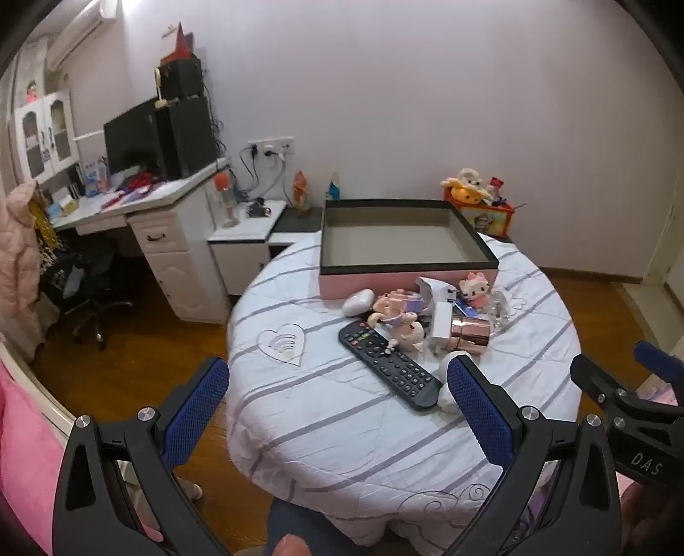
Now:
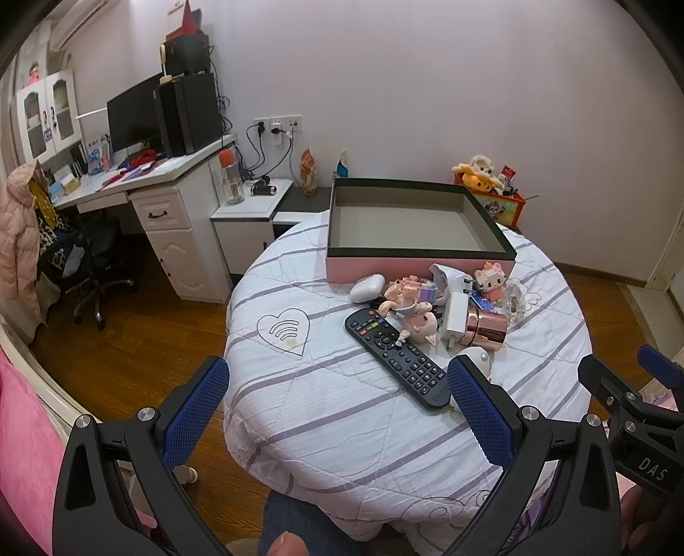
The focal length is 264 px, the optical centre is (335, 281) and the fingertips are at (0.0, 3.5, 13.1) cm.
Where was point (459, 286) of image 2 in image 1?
[443, 296]
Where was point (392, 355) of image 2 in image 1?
[382, 362]
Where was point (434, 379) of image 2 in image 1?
[422, 382]
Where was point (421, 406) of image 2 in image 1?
[411, 407]
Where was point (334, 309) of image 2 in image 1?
[327, 323]
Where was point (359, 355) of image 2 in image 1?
[352, 364]
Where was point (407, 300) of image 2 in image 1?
[393, 311]
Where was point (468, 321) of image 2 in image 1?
[452, 328]
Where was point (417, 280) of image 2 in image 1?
[403, 293]
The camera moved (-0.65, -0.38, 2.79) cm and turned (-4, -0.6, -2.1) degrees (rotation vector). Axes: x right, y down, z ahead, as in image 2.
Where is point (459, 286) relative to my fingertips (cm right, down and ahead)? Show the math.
Match in image 1: (443, 296)
Lens distortion: too large to triangulate
Depth by eye ~ 29.4 cm
Right of the camera ~ 14.9 cm
Down from the camera ~ 0.7 cm
From the fingertips = (right, down, depth) - fingertips = (14.9, 0.7, 29.4) - (0.0, 3.5, 13.1) = (14.9, -2.8, 16.3) cm
Is that point where the fingertips would close? no
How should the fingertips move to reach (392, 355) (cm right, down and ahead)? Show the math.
Match in image 1: (382, 362)
Lens distortion: small
Without the rotation = (382, 362) rotated by (4, 0.6, 2.1) degrees = (381, 344)
Shift in x = 381 - 392 = -11 px
Pixels from centre = 381 - 335 = 46 px
Depth = (focal length * move right - pixels from centre * move ahead) / shift = (264 * (-0.65) - 46 * 2.79) / (-11) = (-171.6 - 128.34) / (-11) = -299.94 / (-11) = 27.3 cm
Right of the camera ~ 6.1 cm
Down from the camera ~ 8.0 cm
From the fingertips = (right, down, depth) - fingertips = (6.1, 8.0, 27.3) - (0.0, 3.5, 13.1) = (6.1, 4.5, 14.2) cm
Is that point where the fingertips would close? no
